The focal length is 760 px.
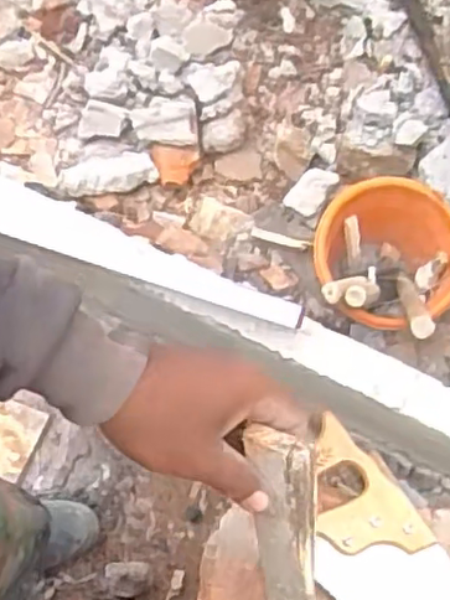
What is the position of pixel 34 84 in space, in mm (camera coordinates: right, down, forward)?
(-377, -422, 1579)

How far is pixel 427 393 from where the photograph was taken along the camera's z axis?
1.146 meters

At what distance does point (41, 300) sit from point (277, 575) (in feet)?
0.929

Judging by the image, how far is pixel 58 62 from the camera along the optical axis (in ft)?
5.225

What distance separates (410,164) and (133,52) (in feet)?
1.941

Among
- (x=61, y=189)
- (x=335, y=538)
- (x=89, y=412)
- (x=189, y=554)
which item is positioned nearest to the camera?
(x=89, y=412)

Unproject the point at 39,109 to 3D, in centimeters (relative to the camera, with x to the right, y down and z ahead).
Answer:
(-36.5, -37.0, 156.3)

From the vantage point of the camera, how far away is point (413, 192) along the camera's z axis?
4.292ft

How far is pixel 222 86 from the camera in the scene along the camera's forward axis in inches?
59.80

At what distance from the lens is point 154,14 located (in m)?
1.612

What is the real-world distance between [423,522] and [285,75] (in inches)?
44.21

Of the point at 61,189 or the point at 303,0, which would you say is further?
the point at 303,0

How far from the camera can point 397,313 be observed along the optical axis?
1275 millimetres

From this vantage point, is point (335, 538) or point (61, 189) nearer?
point (335, 538)

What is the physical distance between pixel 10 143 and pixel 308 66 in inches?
24.38

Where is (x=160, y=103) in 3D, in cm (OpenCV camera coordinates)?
(-12.1, -36.7, 149.2)

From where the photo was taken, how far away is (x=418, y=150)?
148.6cm

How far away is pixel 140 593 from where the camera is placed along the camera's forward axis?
1245 mm

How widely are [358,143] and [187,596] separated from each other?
0.909 metres

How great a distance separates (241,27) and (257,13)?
47mm

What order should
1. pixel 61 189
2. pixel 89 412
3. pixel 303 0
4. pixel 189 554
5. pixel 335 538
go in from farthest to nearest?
1. pixel 303 0
2. pixel 61 189
3. pixel 189 554
4. pixel 335 538
5. pixel 89 412

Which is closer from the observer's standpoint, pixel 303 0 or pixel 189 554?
pixel 189 554

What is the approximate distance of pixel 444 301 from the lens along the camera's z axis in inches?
50.28
